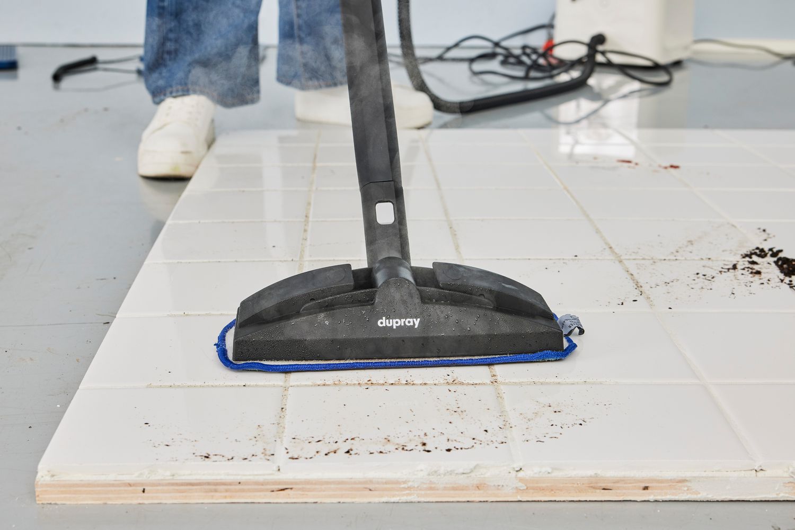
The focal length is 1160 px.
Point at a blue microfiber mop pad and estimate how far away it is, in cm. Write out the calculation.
Location: (397, 362)
Edge pixels: (222, 362), (575, 347)
Apparent span = √((575 - 222)² + (362 - 347)²) = 353 px
Actual span ≈ 34.2 cm
Depth = focal length · actual span / apparent span = 1160 · 34.2 / 353 = 112.4 cm
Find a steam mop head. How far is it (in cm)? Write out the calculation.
Location: (394, 323)
Edge pixels: (225, 326), (578, 320)
Apparent span = √((578 - 225)² + (326 - 320)²) = 353 px
Actual span ≈ 34.2 cm
Depth = focal length · actual span / apparent span = 1160 · 34.2 / 353 = 112.4 cm
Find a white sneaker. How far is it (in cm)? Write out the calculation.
Location: (341, 106)
Edge pixels: (295, 103), (432, 108)
Apparent span = √((432 - 295)² + (108 - 103)²) = 137 px
Actual span ≈ 24.6 cm
Depth = focal length · actual span / apparent span = 1160 · 24.6 / 137 = 208.3 cm
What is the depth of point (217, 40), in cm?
185.4
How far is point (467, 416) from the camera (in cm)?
104.7
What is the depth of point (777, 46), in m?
3.095
